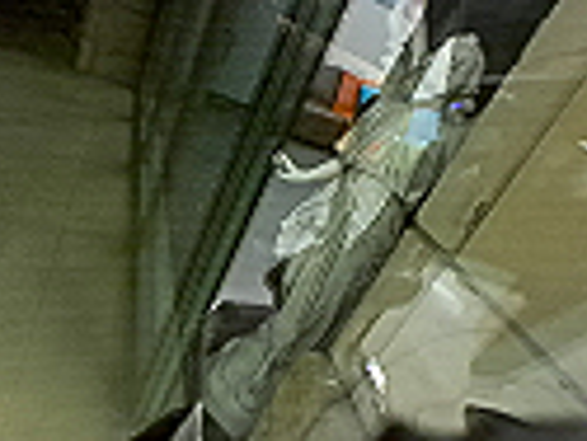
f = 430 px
Q: What is the depth value of the point at (246,387)?
(A) 1.93 metres (B) 1.04 metres
A: (B)
Q: what is distance of the point at (68,396) to the camera
(A) 1.19 metres (B) 1.72 metres (C) 0.82 metres
A: (A)
Q: camera to the point at (213,269) distance pls
(A) 2.11 metres (B) 0.96 metres
A: (B)
Q: Measure the point at (35,311) to the point at (246,387), straight line.
(A) 1.72 metres (B) 0.83 metres
A: (B)
Q: Given the point at (35,311) and the point at (82,218), return the one farther from the camera.
(A) the point at (82,218) (B) the point at (35,311)
A: (A)
